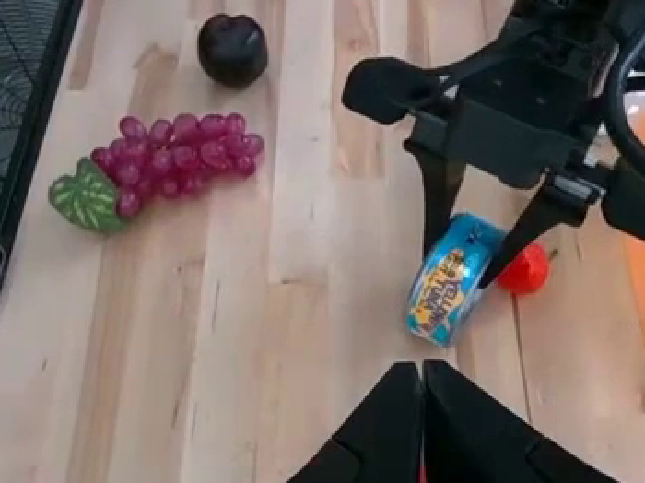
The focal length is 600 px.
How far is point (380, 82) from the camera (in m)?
0.318
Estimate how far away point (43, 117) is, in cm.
48.8
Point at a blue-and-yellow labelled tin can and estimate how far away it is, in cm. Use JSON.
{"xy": [445, 294], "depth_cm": 35.5}
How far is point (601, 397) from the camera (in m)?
0.401
